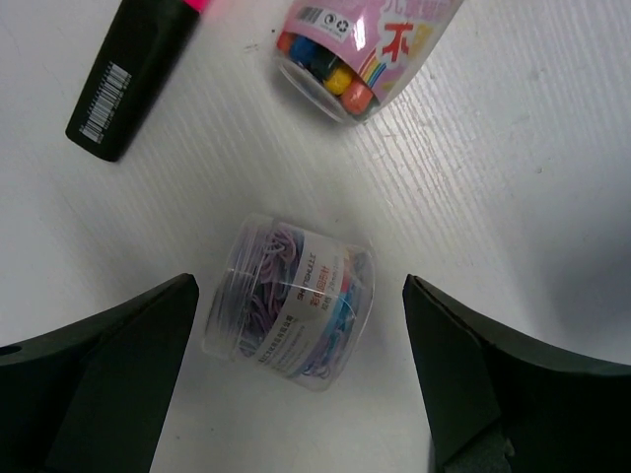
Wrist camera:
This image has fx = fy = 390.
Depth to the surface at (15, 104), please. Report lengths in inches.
6.6 inches.
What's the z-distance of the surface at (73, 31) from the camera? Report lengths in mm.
161 millimeters.
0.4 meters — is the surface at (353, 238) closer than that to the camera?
Yep.
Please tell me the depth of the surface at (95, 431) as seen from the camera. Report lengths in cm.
8.3 centimeters.
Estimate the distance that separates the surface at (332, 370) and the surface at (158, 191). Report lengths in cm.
11.1 centimeters.
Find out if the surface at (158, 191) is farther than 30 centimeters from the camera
Nope.
